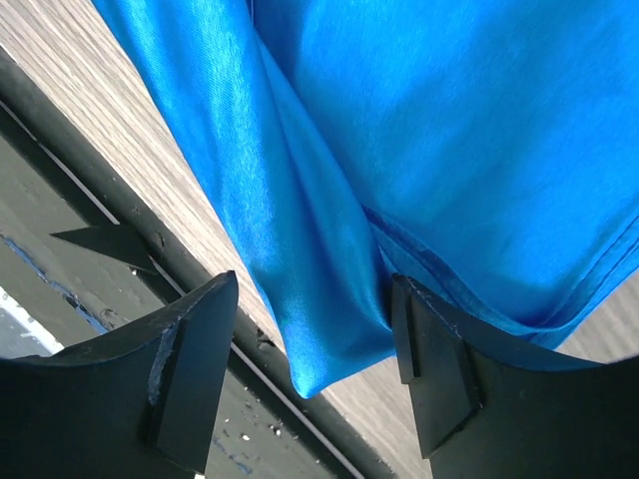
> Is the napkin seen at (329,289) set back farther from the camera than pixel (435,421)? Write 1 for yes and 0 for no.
1
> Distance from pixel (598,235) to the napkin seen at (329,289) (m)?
0.092m
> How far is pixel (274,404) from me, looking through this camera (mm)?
235mm
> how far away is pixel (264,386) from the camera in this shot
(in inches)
9.2in
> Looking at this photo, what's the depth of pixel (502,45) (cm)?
11.1cm
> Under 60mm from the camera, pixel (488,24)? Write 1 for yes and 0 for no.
0
